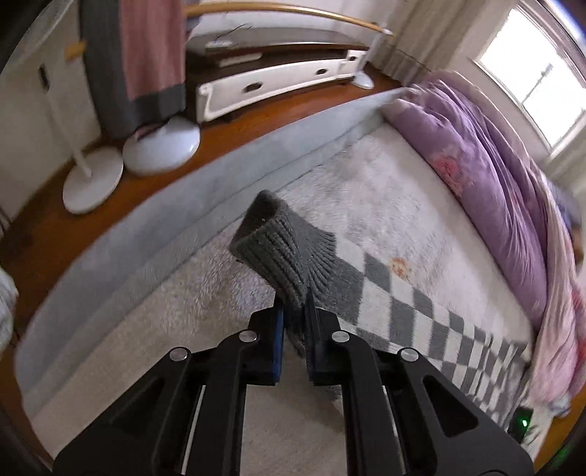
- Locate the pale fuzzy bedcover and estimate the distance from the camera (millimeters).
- (x=385, y=190), 322 mm
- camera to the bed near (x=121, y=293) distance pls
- roughly 174 mm
